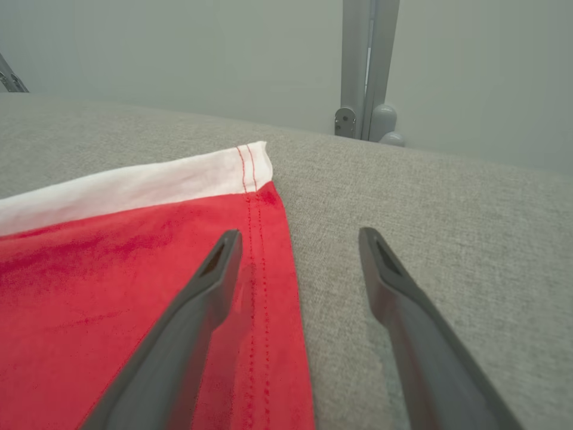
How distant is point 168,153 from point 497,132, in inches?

17.8 in

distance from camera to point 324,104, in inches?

19.9 in

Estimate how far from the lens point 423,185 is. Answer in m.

0.140 m

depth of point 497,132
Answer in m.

0.417 m

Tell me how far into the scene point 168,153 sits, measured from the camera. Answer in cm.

18.3 cm

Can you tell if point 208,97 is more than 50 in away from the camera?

no

